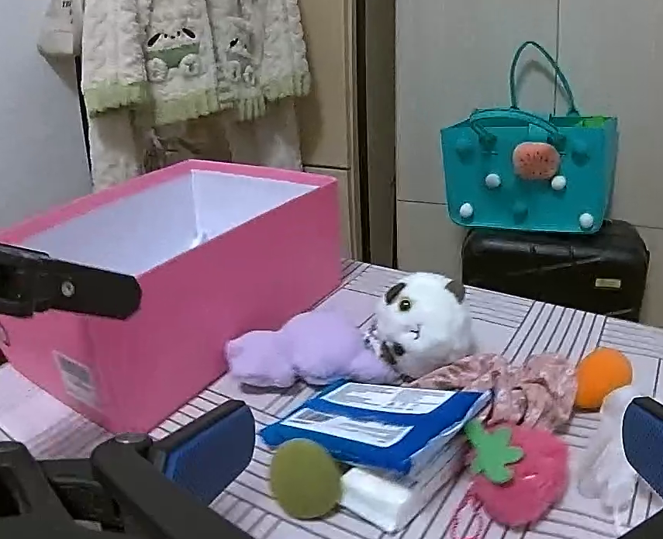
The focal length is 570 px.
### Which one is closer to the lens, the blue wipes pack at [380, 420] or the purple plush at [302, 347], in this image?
the blue wipes pack

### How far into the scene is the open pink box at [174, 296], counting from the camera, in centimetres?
38.8 centimetres

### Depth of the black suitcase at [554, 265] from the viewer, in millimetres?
978 millimetres

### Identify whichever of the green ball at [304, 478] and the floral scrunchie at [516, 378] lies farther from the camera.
the floral scrunchie

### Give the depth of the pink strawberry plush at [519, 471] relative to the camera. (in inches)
11.0 inches

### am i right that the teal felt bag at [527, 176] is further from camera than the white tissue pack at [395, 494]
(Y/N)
Y

